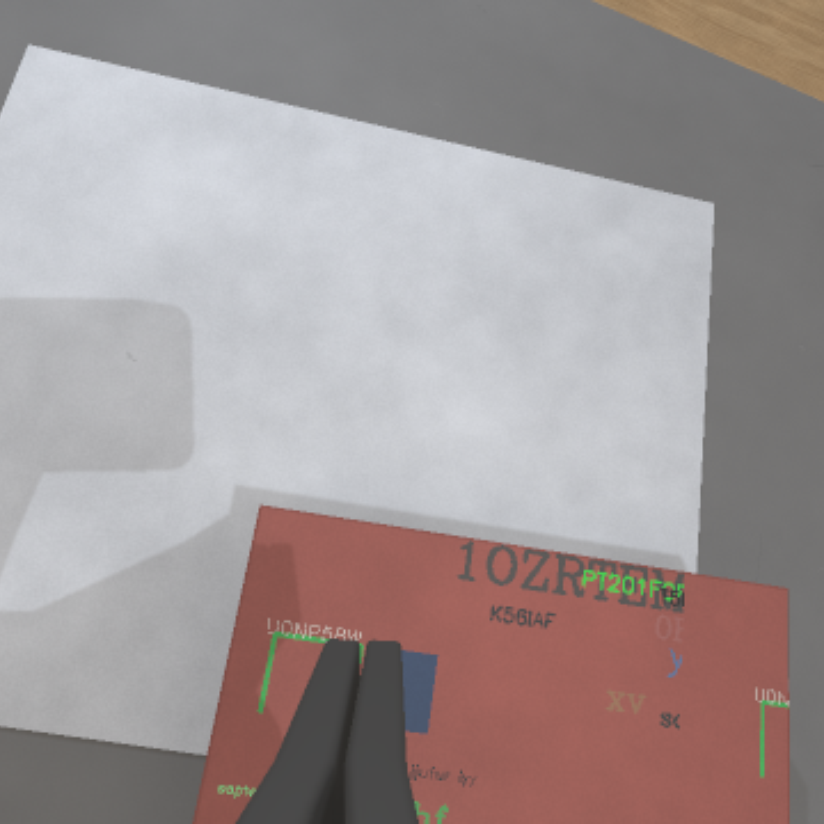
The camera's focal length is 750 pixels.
Question: Is pixel column 458, row 12 higher or lower than the gripper's aim point in the wrist camera, and by what distance? In centimeters, please.
Answer: Should be 14.1 centimeters up.

Question: Please give the horizontal and the vertical move that line up the jaws with pixel column 529, row 339. In centimeters, please.
Answer: The offset is 4.1 centimeters to the right and 2.0 centimeters up.

Question: Sideways move to line up with the box at column 518, row 676, please. In centimeters, please.
Answer: Probably 2.9 centimeters to the right.

Question: What lateral correction lines the TCP up with pixel column 458, row 12? In centimeters, please.
Answer: Close to 1.6 centimeters to the right.

Question: In a straight line, how far is pixel column 385, row 78 from the fingertips? In centimeters, please.
Answer: 24.9 centimeters, roughly.

Question: Along the tool's pointing axis, how far past the tip is the box at column 518, row 676? In centimeters, please.
Answer: 6.8 centimeters or so.

